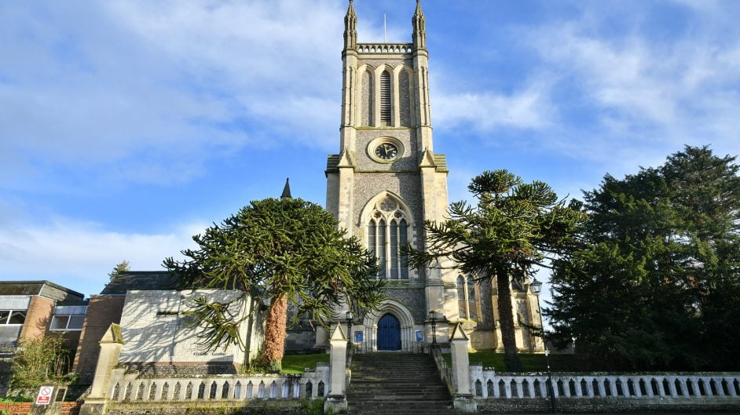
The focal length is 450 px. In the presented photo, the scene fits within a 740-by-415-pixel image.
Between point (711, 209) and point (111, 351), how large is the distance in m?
28.2

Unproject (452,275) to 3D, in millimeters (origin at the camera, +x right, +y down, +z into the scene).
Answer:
(5073, 4158, 27570)

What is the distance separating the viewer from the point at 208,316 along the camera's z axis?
60.0 feet

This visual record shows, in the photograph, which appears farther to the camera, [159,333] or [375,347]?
[375,347]

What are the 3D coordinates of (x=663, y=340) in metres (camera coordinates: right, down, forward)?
(11.12, 5.05, 16.86)

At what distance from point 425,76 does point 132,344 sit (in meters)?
25.1

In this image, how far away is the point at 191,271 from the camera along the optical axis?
21.2 metres

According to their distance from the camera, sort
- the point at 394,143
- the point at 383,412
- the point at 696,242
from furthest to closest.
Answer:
the point at 394,143, the point at 696,242, the point at 383,412

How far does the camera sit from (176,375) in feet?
59.1

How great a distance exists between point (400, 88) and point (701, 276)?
22.7 metres

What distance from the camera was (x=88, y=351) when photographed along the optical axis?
2298 centimetres

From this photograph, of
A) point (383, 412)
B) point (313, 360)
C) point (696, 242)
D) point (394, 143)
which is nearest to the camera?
point (383, 412)

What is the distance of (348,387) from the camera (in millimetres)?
17311

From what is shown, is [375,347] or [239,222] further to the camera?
[375,347]

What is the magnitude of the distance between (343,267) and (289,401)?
21.3 feet

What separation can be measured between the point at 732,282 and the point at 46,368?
30.5 metres

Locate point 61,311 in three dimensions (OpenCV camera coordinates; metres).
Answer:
(-17.60, 5.91, 26.77)

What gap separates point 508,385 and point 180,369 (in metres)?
14.1

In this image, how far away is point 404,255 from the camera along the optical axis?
2460cm

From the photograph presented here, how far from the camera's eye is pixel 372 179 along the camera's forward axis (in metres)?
30.4

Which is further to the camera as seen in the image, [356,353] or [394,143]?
[394,143]

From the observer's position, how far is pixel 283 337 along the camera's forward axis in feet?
69.0

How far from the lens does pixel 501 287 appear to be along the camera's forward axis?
21262mm
